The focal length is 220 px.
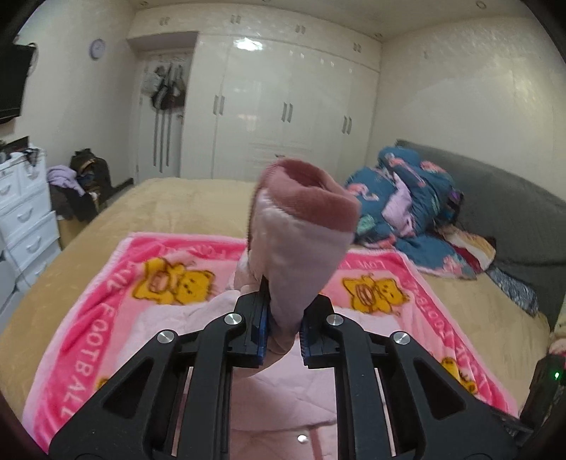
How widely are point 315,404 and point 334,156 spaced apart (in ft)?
9.220

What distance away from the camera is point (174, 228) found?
0.809 metres

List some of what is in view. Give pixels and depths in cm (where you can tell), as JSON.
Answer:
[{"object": "tan bed", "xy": [177, 202], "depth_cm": 107.9}, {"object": "grey headboard", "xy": [513, 212]}, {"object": "bundled blue floral quilt", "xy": [407, 202], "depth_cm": 100.6}, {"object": "blanket", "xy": [106, 318], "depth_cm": 33.9}]

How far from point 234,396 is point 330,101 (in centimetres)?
288.7

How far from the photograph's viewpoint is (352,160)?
279.8 centimetres

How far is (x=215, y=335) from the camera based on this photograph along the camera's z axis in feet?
0.217

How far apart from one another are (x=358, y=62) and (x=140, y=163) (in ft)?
11.246

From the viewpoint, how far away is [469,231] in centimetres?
110.0

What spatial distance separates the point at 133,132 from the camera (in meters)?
2.469

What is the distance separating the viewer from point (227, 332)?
68 mm

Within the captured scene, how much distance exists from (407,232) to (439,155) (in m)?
1.112

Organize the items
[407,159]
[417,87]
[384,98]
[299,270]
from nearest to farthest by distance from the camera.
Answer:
[299,270]
[407,159]
[417,87]
[384,98]

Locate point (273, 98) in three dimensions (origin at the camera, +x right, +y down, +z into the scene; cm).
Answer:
(-10.4, -148.9, 224.8)

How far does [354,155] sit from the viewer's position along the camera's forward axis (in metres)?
2.769

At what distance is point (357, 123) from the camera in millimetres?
2577

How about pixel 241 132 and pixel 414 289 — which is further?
pixel 241 132

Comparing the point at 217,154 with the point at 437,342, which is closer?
the point at 437,342

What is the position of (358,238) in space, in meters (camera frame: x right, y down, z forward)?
(0.334, 0.058, 0.928)
